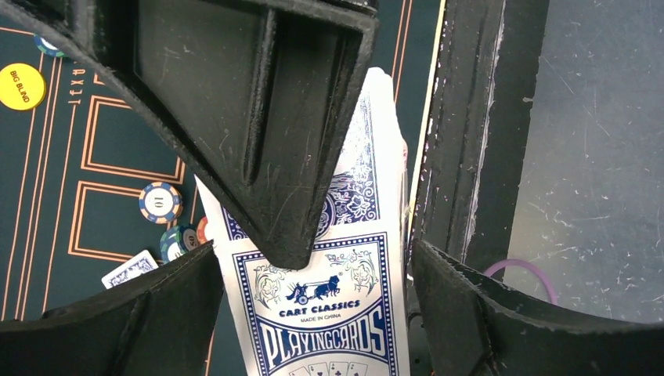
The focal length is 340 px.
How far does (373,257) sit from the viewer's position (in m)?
0.12

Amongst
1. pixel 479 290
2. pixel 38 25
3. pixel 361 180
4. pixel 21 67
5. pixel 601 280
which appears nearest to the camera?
pixel 38 25

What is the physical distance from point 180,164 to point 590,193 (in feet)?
1.49

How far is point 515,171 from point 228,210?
359 millimetres

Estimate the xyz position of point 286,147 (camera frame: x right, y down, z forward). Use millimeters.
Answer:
(-14, -12, 94)

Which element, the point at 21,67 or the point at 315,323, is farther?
the point at 21,67

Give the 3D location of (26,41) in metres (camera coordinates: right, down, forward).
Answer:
(-0.325, -0.156, 0.348)

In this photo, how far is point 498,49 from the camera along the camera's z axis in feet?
1.22

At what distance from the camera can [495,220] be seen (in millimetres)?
372

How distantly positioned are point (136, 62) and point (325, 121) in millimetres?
49

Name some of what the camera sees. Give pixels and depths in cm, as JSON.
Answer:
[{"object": "single card", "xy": [129, 269], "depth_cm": 35.2}, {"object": "yellow disc", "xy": [21, 87], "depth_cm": 34.6}]

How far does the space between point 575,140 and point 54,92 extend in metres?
0.57

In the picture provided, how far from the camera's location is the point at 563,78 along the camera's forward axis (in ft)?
1.22

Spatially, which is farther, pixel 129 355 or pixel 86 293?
pixel 86 293

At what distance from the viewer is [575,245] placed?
1.233 ft

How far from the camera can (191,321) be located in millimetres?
108

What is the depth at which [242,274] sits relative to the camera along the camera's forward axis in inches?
4.61

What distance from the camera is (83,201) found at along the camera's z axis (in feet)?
1.16
